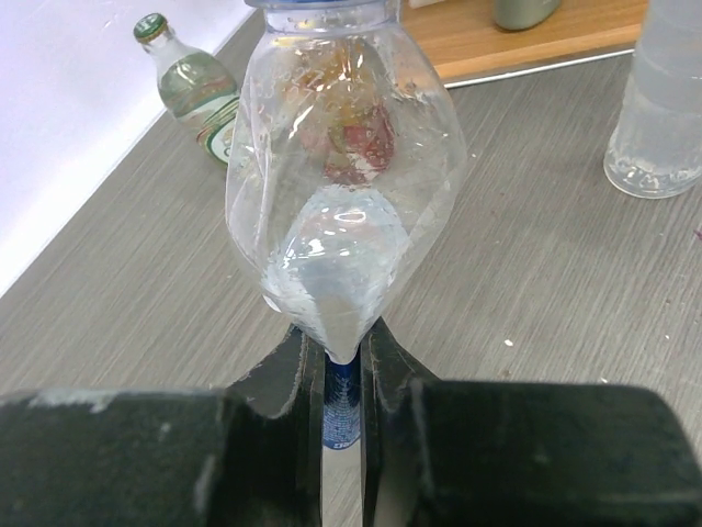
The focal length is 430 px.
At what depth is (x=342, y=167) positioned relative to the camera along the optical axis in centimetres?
9.6

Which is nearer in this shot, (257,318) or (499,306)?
(499,306)

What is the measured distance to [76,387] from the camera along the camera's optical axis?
40.2 cm

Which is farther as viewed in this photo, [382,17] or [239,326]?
[239,326]

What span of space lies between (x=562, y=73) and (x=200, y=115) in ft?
1.08

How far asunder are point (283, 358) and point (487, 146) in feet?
1.12

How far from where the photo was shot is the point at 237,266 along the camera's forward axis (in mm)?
409

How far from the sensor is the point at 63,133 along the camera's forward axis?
0.52m

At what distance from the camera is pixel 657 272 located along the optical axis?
292mm

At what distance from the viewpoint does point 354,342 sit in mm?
103

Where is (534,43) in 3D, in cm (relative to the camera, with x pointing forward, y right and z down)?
(40.3, 17.3, -21.0)

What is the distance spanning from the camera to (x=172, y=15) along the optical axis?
0.57 metres

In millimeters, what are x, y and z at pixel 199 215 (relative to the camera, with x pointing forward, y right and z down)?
(456, -162, -53)

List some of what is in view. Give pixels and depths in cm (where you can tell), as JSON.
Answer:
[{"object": "worktop", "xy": [548, 275], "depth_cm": 31.4}, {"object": "clear bottle", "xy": [346, 176]}, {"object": "green-capped bottle", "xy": [192, 88], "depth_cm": 36.0}]

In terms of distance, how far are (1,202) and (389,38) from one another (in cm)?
57.8

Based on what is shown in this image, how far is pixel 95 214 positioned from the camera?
512 millimetres

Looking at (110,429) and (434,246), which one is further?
(434,246)

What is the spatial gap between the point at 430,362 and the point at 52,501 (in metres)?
0.30
